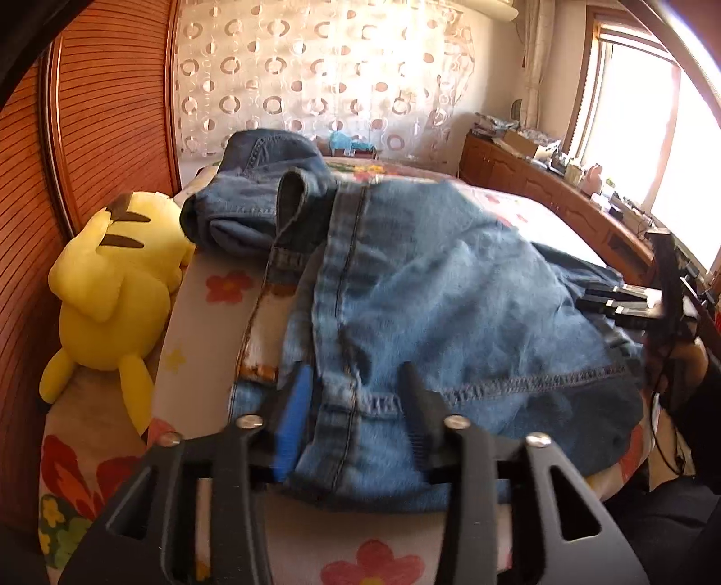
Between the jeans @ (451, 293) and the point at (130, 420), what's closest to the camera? The jeans @ (451, 293).
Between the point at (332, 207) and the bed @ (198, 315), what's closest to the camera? The point at (332, 207).
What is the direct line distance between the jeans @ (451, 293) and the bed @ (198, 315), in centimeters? About 18.2 cm.
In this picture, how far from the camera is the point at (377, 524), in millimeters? About 106 mm.
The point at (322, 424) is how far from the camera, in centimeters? About 10.8 cm.
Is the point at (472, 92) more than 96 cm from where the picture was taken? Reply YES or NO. YES.
